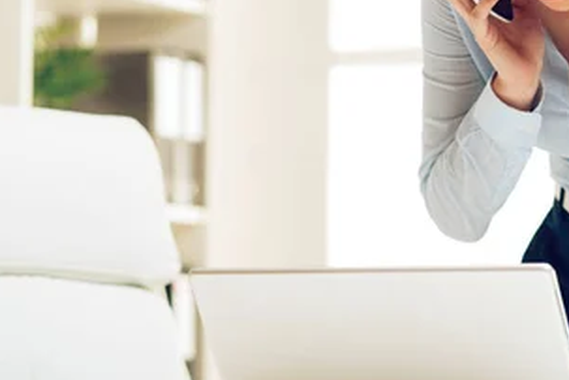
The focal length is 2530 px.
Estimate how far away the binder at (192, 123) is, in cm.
587.6
